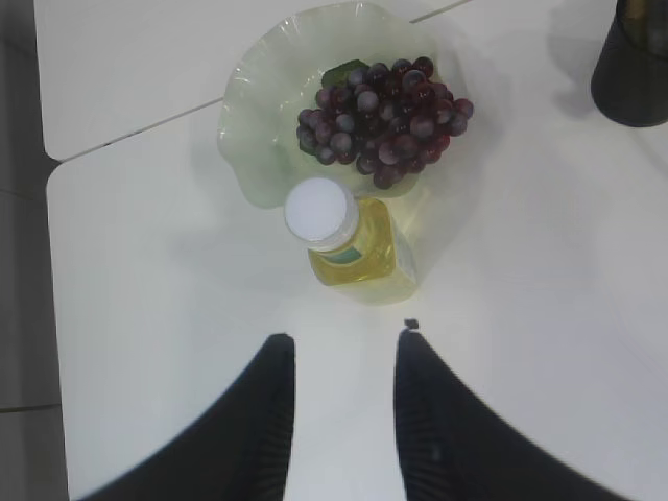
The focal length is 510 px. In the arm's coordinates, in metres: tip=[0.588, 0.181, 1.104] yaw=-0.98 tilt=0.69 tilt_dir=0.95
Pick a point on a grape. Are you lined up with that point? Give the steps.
Grape: at (423, 63)
Going straight down, the gripper lands at: (448, 379)
Offset right in the image ≈ -0.004 m
Offset up in the image ≈ 0.257 m
Image right, in the arm's axes = (cos(yaw), sin(yaw)) = (cos(-0.98), sin(-0.98)) = (0.557, -0.830)
Image up, in the arm's axes = (-sin(yaw), cos(yaw)) = (0.830, 0.557)
Move = offset right * image right + offset up * image up = -0.004 * (0.557, -0.830) + 0.257 * (0.830, 0.557) = (0.211, 0.146) m
New position = tip + move = (0.588, 0.181) + (0.211, 0.146) = (0.799, 0.327) m
Length of the move = sqrt(0.211^2 + 0.146^2) = 0.257 m
Lined up (within 0.02 m)? 0.257 >= 0.02, so no
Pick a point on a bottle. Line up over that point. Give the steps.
Bottle: at (360, 256)
Going straight down, the gripper lands at: (448, 379)
Offset right in the image ≈ -0.042 m
Offset up in the image ≈ 0.076 m
Image right, in the arm's axes = (cos(yaw), sin(yaw)) = (cos(-0.98), sin(-0.98)) = (0.557, -0.830)
Image up, in the arm's axes = (-sin(yaw), cos(yaw)) = (0.830, 0.557)
Move = offset right * image right + offset up * image up = -0.042 * (0.557, -0.830) + 0.076 * (0.830, 0.557) = (0.040, 0.077) m
New position = tip + move = (0.588, 0.181) + (0.040, 0.077) = (0.628, 0.258) m
Length of the move = sqrt(0.040^2 + 0.077^2) = 0.087 m
Lined up already (within 0.02 m)? 0.087 >= 0.02, so no
